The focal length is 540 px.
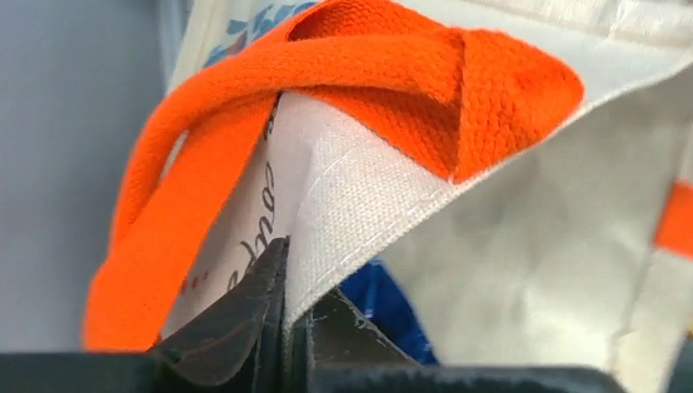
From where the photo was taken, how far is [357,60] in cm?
12.6

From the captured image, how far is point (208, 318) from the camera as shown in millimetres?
91

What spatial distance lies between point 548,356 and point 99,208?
303 mm

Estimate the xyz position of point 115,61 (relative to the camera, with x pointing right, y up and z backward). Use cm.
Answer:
(-16.9, 9.9, -38.1)

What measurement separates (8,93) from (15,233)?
71 mm

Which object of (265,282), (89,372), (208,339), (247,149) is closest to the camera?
(89,372)

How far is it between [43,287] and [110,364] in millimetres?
297

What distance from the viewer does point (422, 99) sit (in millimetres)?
125

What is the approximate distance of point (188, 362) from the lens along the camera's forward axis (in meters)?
0.072

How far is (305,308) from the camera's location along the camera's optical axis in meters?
0.098

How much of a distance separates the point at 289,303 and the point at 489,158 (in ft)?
0.172

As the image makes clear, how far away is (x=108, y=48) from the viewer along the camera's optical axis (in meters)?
0.371

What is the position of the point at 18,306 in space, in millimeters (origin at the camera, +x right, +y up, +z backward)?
(-165, -55, -265)

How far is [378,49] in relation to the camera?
124 millimetres

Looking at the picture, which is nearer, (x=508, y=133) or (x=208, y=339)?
(x=208, y=339)

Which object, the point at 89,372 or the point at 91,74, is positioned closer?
the point at 89,372

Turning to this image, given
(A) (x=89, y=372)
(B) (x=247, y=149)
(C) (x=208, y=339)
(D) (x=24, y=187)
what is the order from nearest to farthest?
(A) (x=89, y=372) → (C) (x=208, y=339) → (B) (x=247, y=149) → (D) (x=24, y=187)

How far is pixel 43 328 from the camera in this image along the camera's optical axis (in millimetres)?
285

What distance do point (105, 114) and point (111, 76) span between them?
30 mm

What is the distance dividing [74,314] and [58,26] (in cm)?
17.2

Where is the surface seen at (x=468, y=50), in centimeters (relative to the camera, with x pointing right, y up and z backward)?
(2.7, 3.2, -11.8)

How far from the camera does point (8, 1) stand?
26.4cm

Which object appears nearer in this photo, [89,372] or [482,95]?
[89,372]
